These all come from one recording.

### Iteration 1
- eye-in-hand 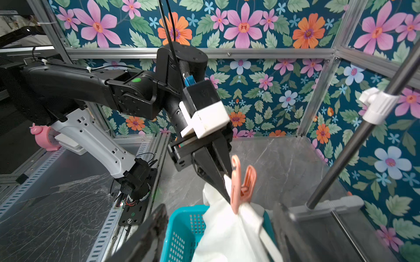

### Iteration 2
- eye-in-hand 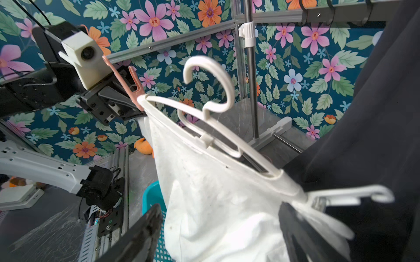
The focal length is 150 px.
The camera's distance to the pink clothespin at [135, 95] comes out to 22 cm.
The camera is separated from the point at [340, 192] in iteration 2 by 12 cm.
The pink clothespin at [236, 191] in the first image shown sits 15 cm from the camera.
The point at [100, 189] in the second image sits 46 cm from the camera.
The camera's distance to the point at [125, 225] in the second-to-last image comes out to 47 cm.
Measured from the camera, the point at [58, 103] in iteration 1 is 33 cm away.
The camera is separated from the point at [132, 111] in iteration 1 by 25 cm.
